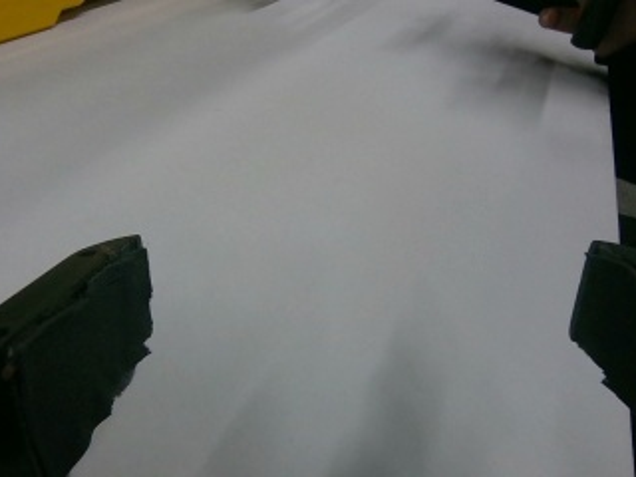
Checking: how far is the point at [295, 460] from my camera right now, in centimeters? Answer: It's roughly 12.7cm from the lens.
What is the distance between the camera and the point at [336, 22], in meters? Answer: Looks like 0.375m.
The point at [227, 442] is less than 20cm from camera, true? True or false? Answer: True.
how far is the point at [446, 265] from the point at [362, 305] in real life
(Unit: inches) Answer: I'd say 1.9in.
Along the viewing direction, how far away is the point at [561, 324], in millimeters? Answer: Approximately 183mm.
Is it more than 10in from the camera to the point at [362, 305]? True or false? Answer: False.
